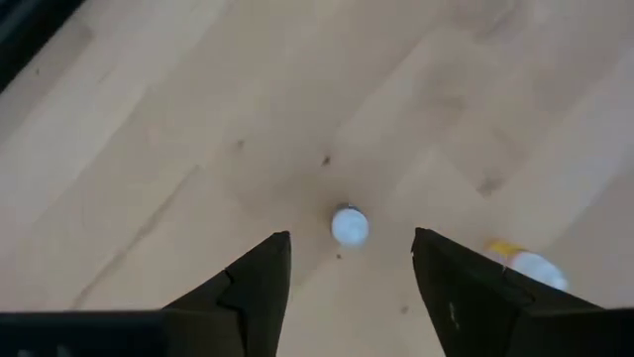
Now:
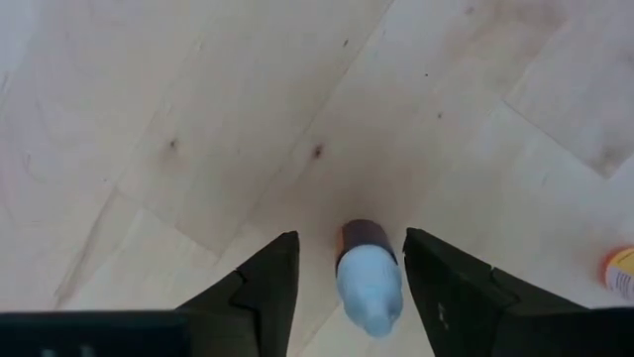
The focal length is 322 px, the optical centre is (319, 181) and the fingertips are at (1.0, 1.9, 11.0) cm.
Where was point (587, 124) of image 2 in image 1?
[476, 166]
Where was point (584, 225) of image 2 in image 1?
[476, 224]
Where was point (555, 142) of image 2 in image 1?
[459, 173]
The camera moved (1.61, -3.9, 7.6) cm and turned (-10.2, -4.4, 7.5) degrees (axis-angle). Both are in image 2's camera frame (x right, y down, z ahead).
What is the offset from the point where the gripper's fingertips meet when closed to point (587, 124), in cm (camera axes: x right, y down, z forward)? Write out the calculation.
Same point in image 1: (476, 166)
Lens distortion: small
Corrected for the turn = (476, 166) rotated by (10.2, 4.4, -7.5) degrees = (506, 82)
Parallax in x = 506 - 587 = -81 px
Pixels from centre = 506 - 319 = 187 px
Depth = (focal length * move right - pixels from centre * move ahead) / parallax = (322 * 1.61 - 187 * 7.6) / (-81) = (518.42 - 1421.2) / (-81) = -902.78 / (-81) = 11.1 cm
Right of the camera: about 9.4 cm
Down from the camera: about -2.0 cm
Offset = (right, down, depth) - fingertips = (9.4, -2.0, 11.1) - (1.0, 1.9, 11.0) = (8.4, -3.9, 0.1) cm
Between the fingers? no
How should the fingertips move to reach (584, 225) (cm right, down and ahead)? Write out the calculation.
Same point in image 1: (476, 224)
Lens distortion: small
Corrected for the turn = (476, 224) rotated by (10.2, 4.4, -7.5) degrees = (508, 144)
Parallax in y = 144 - 225 = -81 px
Pixels from centre = 144 - 181 = -37 px
Depth = (focal length * move down - pixels from centre * move ahead) / parallax = (322 * (-3.9) - (-37) * 7.6) / (-81) = (-1255.8 - (-281.2)) / (-81) = -974.6 / (-81) = 12.0 cm
Right of the camera = (x - centre x) * depth / focal length = (584 - 319) * 12.0 / 322 = 9.9 cm
Down from the camera = (y - centre y) * depth / focal length = (225 - 181) * 12.0 / 322 = 1.6 cm
Offset = (right, down, depth) - fingertips = (9.9, 1.6, 12.0) - (1.0, 1.9, 11.0) = (8.9, -0.3, 1.0) cm
Between the fingers? no
